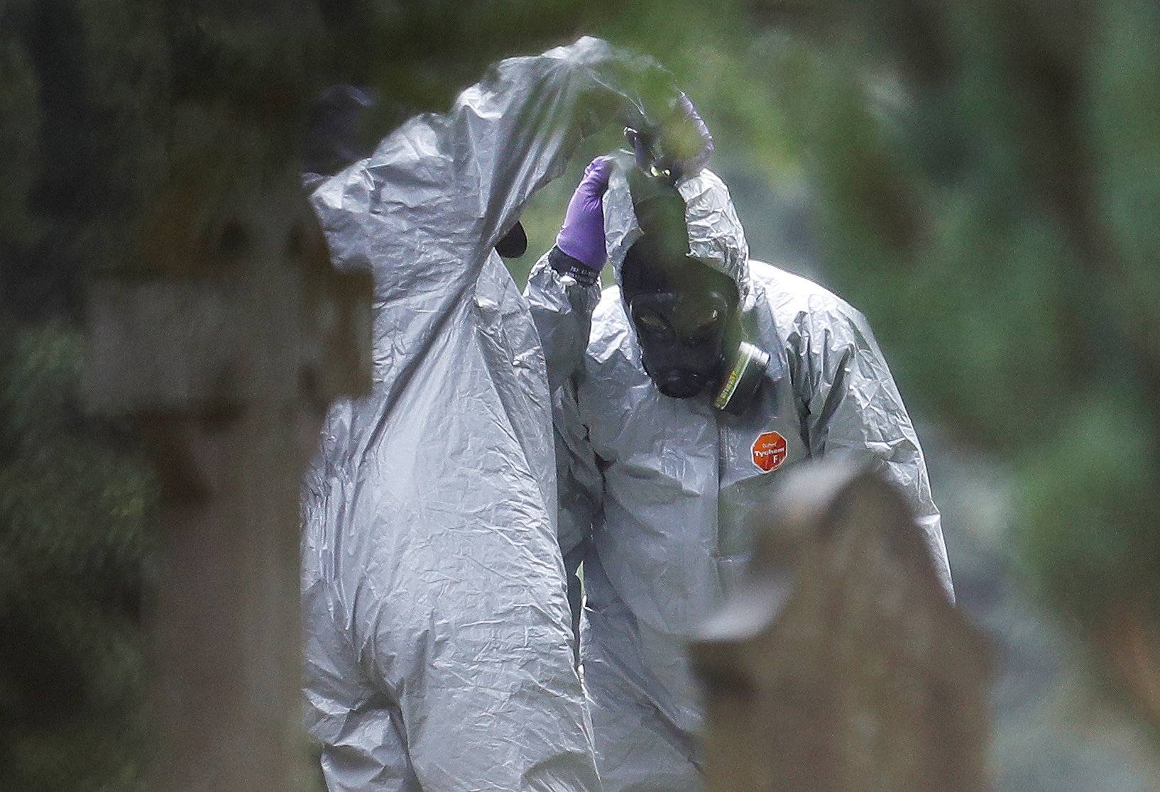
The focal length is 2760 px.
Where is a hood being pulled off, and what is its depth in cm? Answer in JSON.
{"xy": [697, 216], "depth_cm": 415.5}
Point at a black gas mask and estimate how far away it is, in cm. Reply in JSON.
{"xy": [686, 309], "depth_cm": 422.1}
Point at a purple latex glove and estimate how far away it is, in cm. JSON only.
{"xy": [587, 217], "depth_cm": 428.1}
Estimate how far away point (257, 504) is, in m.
2.688
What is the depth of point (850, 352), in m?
4.242
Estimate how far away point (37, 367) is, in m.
2.562
